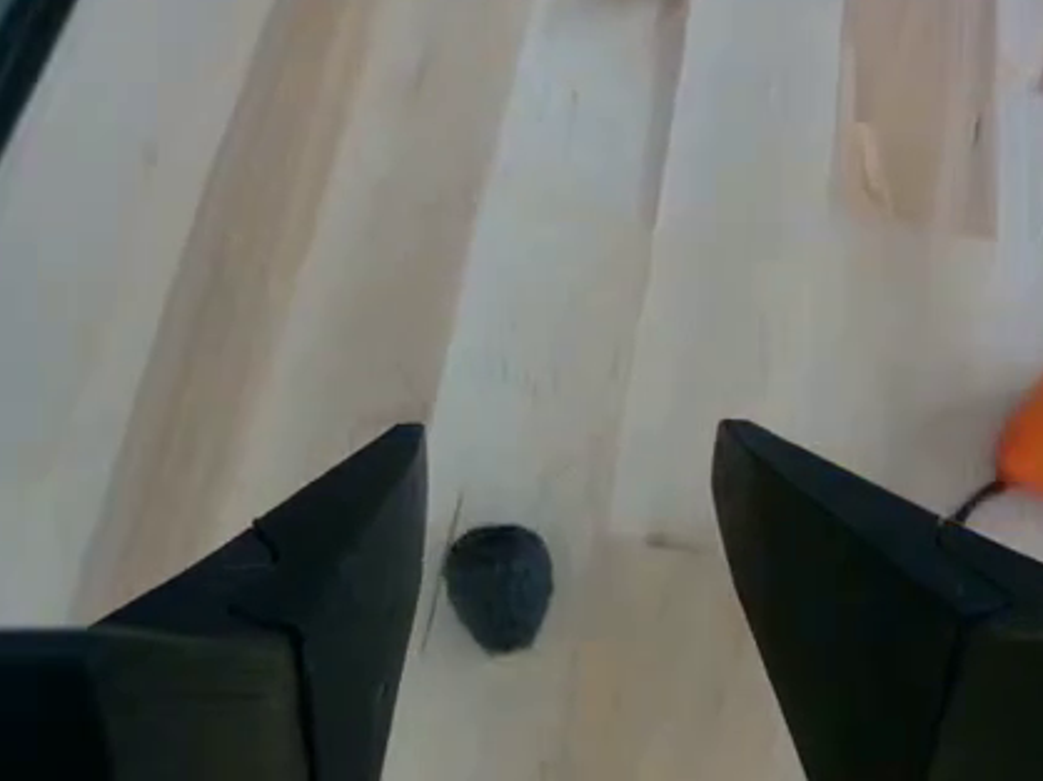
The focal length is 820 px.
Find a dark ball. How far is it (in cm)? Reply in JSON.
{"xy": [497, 565], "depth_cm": 16.7}
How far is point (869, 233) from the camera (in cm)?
20.6
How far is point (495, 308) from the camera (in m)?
0.20
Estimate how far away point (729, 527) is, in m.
0.10
